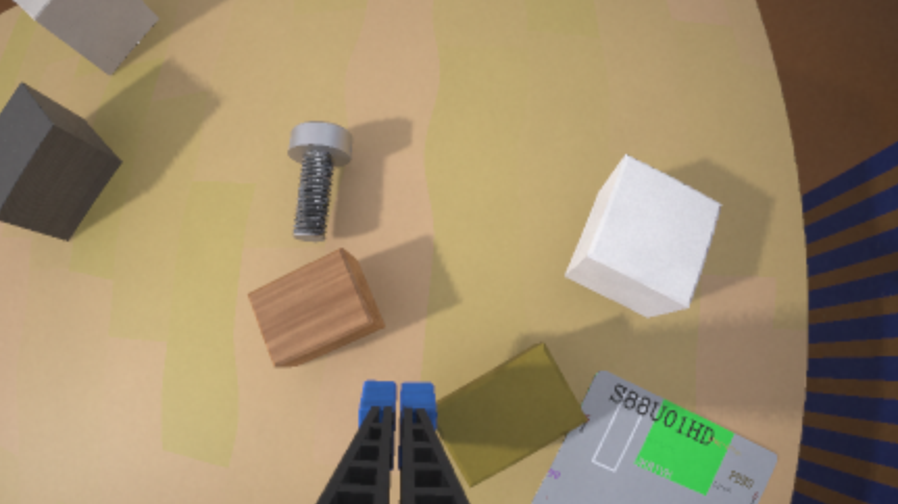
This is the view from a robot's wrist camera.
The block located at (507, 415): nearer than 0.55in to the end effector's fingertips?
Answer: no
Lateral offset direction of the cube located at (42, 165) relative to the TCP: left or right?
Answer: left
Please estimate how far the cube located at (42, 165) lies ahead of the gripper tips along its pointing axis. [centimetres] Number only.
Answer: 4.6
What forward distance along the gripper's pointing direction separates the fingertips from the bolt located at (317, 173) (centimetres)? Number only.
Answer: 4.8
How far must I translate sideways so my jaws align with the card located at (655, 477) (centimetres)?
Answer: right by 9.0
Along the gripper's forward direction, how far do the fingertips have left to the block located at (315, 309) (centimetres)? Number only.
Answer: 2.4
